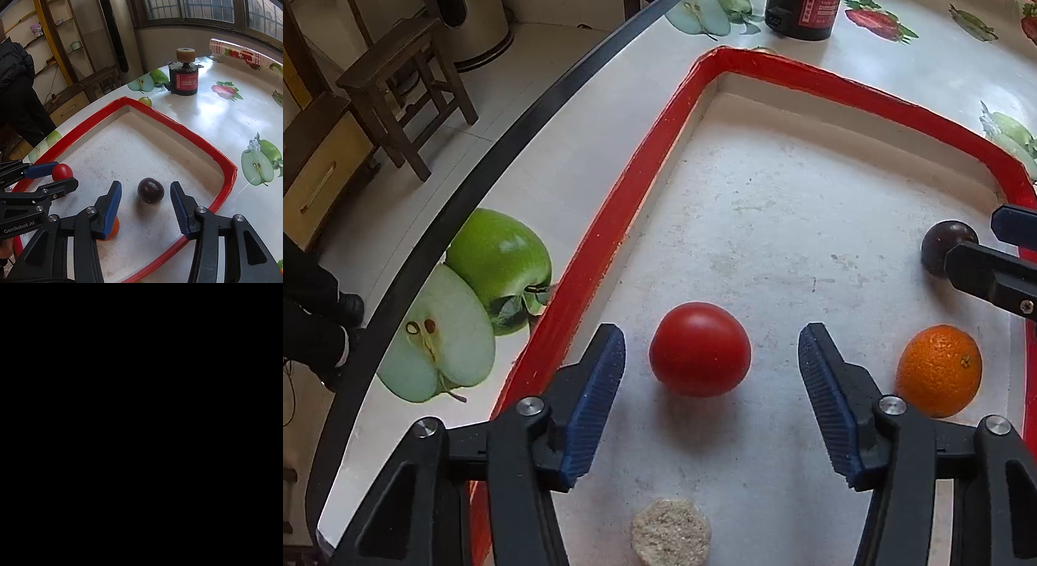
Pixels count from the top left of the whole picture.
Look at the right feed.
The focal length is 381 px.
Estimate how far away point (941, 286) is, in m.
0.16
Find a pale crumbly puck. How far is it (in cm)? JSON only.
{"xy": [672, 538], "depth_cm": 8.1}
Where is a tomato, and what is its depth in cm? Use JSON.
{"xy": [701, 357], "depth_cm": 11.2}
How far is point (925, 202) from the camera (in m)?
0.18
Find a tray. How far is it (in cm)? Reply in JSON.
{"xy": [619, 224], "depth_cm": 14.3}
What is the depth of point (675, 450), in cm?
11.8
